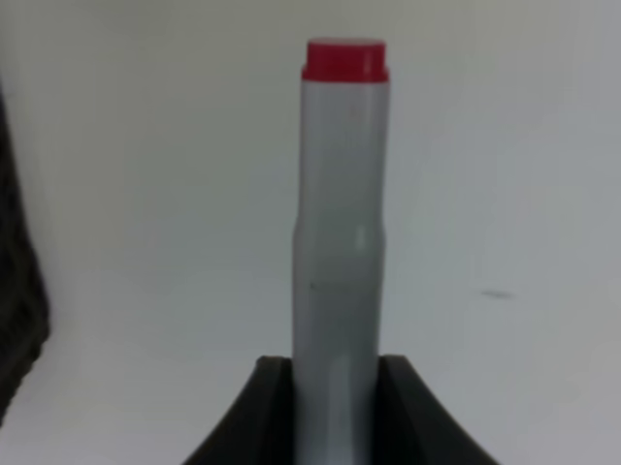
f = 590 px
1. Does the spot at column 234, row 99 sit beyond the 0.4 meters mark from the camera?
No.
